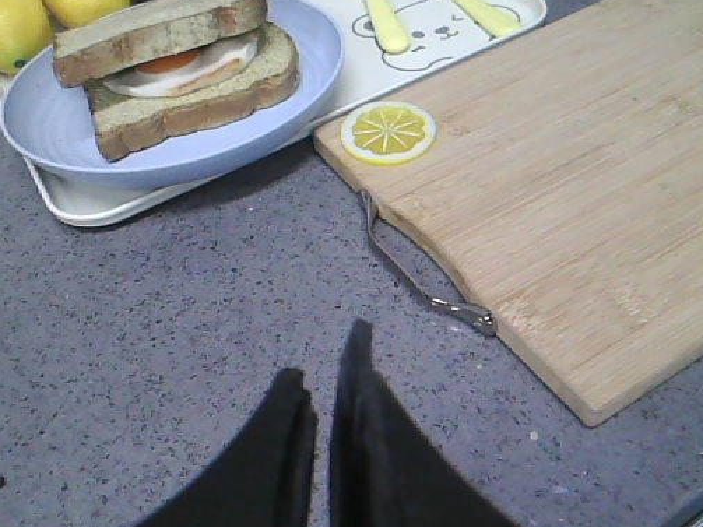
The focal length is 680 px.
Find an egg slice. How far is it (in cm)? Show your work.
Pixel: (189, 70)
Edge pixels: (118, 91), (256, 51)
Size in pixels = sqrt((256 - 118)**2 + (91 - 51)**2) = 144 px
True size ~ 9.2 cm
Depth = focal length * true size / size in pixels = 680 * 9.2 / 144 = 43.4 cm
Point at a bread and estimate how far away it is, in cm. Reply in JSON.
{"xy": [146, 31], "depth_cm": 41.4}
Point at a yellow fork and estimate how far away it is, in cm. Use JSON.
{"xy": [379, 10], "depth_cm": 53.1}
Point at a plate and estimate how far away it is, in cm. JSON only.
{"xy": [46, 119], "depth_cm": 46.8}
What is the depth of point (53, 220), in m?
0.422
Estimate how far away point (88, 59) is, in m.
0.407
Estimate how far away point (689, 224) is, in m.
0.345
